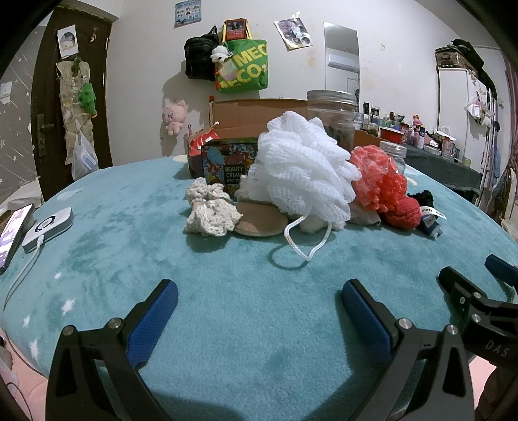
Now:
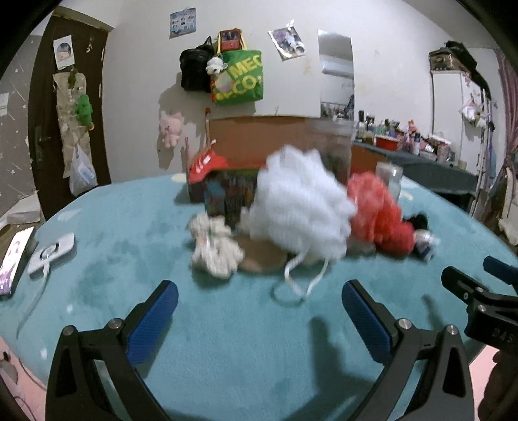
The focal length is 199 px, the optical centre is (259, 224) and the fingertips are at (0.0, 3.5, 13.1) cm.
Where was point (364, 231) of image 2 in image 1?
[369, 199]
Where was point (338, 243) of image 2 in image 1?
[342, 206]
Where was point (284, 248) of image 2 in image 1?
[284, 209]
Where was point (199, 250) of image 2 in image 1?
[194, 212]
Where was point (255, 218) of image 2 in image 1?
[254, 178]
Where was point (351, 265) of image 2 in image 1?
[356, 234]
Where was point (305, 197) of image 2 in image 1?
[306, 155]
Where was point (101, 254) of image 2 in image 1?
[96, 224]
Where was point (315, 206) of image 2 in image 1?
[316, 165]
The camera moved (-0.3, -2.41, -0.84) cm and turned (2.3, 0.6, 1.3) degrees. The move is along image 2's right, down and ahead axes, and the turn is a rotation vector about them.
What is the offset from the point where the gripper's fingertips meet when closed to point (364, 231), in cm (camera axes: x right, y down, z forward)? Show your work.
Match in image 1: (369, 199)
Lens distortion: too large to triangulate
Depth by eye ~ 17.0 cm
Right of the camera ~ 10.0 cm
Down from the camera ~ 0.6 cm
From the fingertips = (right, down, depth) - fingertips = (10.0, 0.6, 17.0) - (0.0, 3.5, 13.1) = (10.0, -2.9, 3.9) cm
Between the fingers? no
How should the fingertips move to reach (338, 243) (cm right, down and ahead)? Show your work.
Match in image 1: (342, 206)
Lens distortion: small
Without the rotation = (342, 206) rotated by (-2.3, -0.6, -1.3) degrees = (339, 212)
Parallax in y = 212 - 243 = -31 px
Pixels from centre = 212 - 224 = -12 px
Depth = (focal length * move down - pixels from centre * move ahead) / parallax = (199 * (-2.41) - (-12) * (-0.84)) / (-31) = (-479.59 - 10.08) / (-31) = -489.67 / (-31) = 15.8 cm
Right of the camera ~ 6.7 cm
Down from the camera ~ 1.6 cm
From the fingertips = (right, down, depth) - fingertips = (6.7, 1.6, 15.8) - (0.0, 3.5, 13.1) = (6.7, -1.9, 2.7) cm
Between the fingers? no
